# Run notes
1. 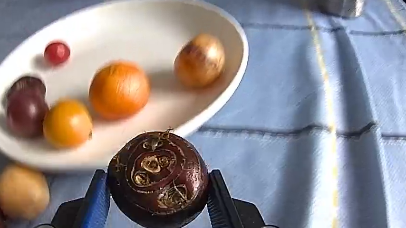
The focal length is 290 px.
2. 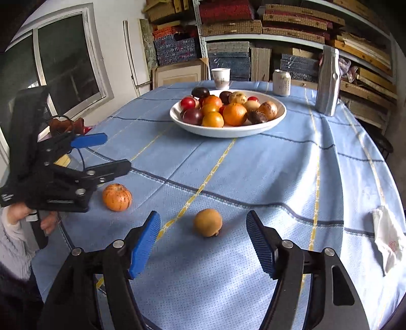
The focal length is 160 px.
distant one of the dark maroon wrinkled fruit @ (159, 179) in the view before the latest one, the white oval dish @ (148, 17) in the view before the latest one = The white oval dish.
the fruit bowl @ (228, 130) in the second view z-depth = 23.2 cm.
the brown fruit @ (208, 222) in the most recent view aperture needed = 2.8 cm.
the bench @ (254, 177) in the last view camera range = 20.3 cm.
